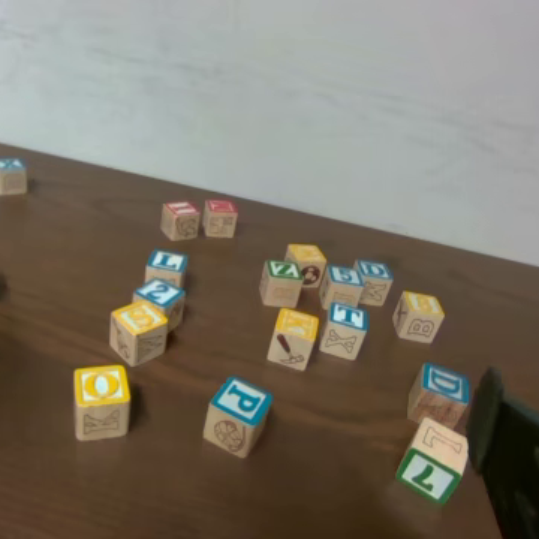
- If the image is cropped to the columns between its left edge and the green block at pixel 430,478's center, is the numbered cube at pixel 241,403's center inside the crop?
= yes
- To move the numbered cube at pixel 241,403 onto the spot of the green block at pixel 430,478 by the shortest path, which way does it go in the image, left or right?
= right
